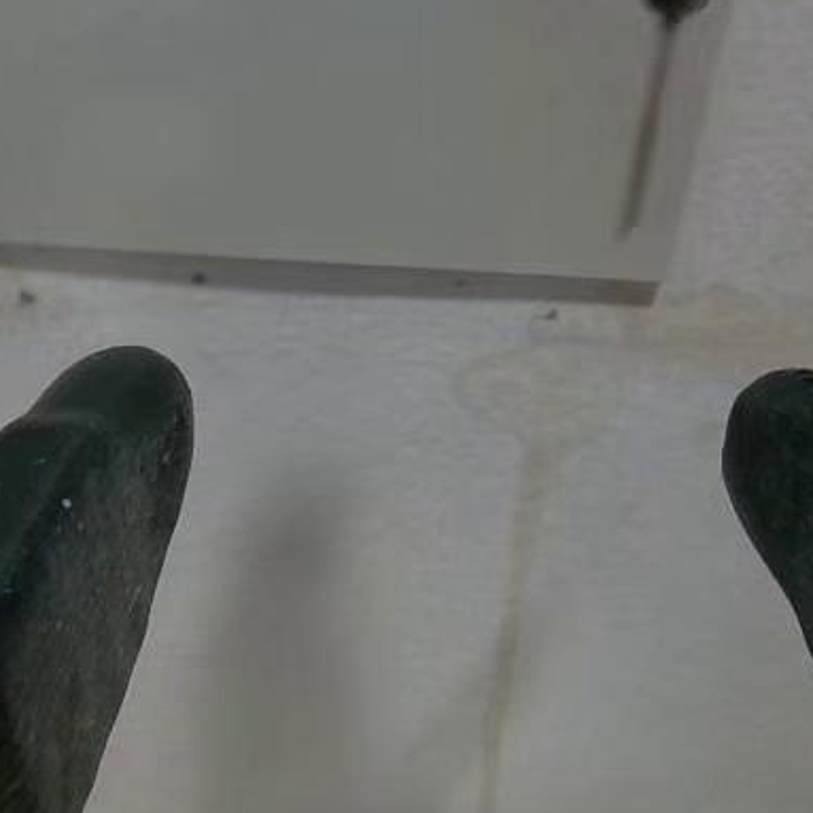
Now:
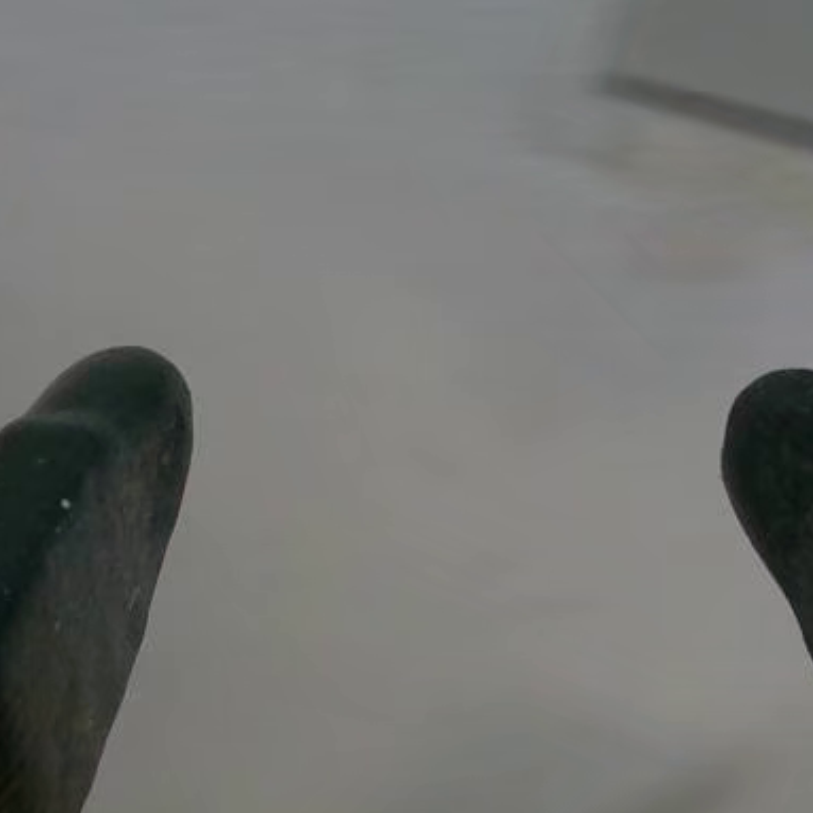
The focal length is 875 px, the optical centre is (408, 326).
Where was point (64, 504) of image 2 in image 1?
on the gripper
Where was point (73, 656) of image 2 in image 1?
on the gripper
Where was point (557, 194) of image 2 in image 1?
out of view
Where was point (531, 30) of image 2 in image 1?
out of view
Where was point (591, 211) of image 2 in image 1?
out of view
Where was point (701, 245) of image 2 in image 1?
out of view
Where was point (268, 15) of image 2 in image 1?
out of view
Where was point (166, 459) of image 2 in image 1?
on the gripper
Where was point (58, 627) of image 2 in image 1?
on the gripper
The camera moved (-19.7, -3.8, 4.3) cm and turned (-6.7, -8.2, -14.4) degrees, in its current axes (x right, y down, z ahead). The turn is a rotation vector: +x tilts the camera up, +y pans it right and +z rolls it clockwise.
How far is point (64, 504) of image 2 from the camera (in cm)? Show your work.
Match in image 1: it moves with the camera, so can't triangulate
Depth by eye: about 6.7 cm
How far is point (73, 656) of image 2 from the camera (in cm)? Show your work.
Match in image 1: it moves with the camera, so can't triangulate
Depth by eye: about 6.8 cm
